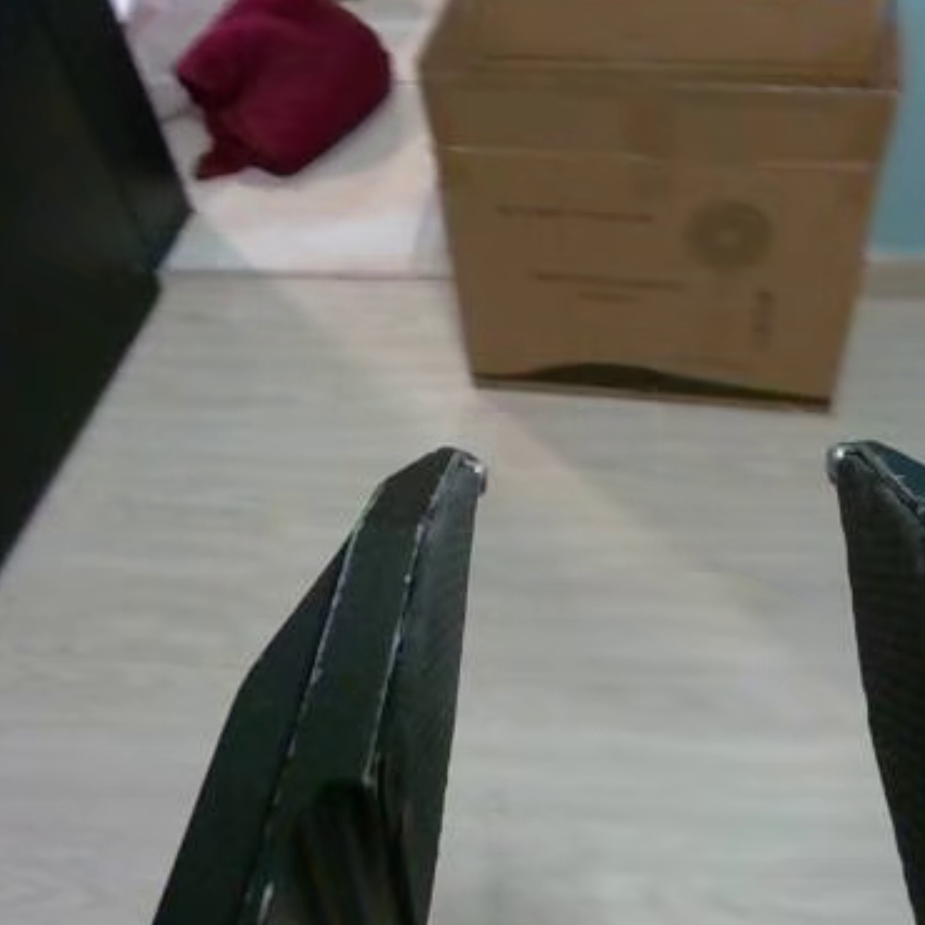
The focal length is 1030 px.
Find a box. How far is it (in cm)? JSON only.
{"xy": [658, 183], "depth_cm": 89.0}
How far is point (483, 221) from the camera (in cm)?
94.3
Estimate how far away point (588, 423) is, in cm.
106.1
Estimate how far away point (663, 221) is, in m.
0.92
